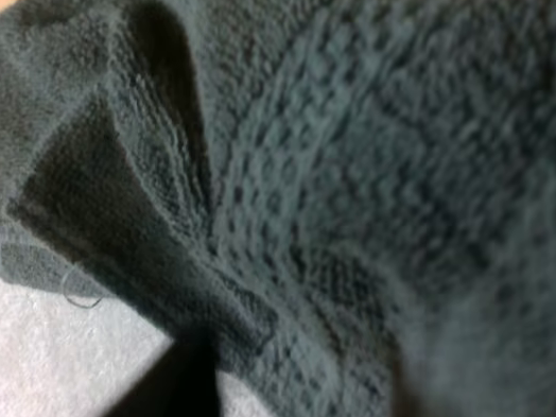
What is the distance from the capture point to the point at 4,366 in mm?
335

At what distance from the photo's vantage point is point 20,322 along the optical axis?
1.040 ft

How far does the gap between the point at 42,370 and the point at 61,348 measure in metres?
0.025

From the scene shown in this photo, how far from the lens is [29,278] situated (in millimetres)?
246

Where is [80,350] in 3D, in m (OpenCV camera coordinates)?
(-0.082, 0.059, 0.271)

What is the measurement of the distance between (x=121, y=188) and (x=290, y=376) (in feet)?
0.214

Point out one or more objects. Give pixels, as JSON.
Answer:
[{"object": "towel", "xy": [322, 167]}]

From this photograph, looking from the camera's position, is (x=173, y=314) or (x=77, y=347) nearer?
(x=173, y=314)

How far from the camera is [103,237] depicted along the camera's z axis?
17.2 cm

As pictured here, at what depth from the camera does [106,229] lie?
172 mm

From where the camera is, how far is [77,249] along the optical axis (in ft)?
0.569

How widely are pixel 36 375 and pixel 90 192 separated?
17.0 centimetres

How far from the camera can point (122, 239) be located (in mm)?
171

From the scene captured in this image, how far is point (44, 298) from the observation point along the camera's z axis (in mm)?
294

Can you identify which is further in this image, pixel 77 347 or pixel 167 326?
pixel 77 347

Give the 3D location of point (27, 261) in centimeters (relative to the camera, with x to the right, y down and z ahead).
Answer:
(-9.2, 1.9, 24.1)

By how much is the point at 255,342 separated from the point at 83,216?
57 millimetres
